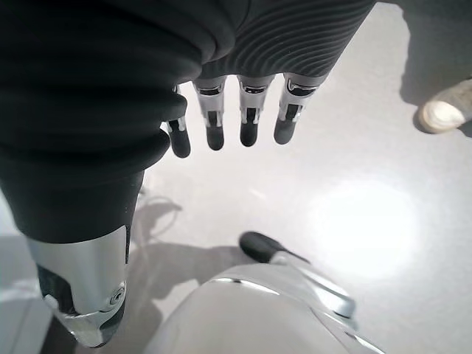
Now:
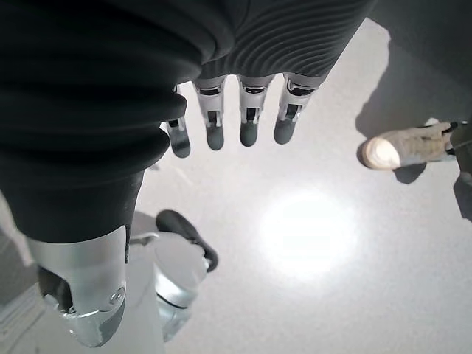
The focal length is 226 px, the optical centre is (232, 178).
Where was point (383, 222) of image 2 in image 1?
[468, 183]
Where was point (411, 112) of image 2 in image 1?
[453, 68]
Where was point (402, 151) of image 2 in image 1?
[462, 106]
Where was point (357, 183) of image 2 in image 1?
[425, 152]
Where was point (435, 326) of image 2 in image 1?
out of view
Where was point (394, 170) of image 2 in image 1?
[459, 128]
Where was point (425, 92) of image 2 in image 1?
[458, 45]
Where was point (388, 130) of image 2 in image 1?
[437, 92]
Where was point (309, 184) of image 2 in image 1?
[375, 168]
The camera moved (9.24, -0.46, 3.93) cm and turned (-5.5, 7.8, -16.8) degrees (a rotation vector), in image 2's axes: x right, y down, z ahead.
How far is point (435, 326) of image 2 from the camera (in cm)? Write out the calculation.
Same point in image 1: out of view, so can't triangulate
Depth by eye ≈ 60.8 cm
